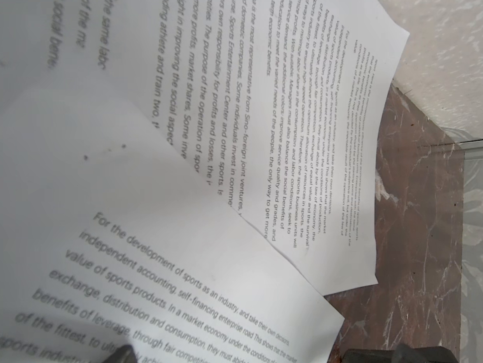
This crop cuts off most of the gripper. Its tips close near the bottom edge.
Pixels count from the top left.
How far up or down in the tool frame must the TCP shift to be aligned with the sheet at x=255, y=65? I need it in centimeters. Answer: 8.9 centimeters up
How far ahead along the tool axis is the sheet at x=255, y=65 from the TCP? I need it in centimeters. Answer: Approximately 9.1 centimeters
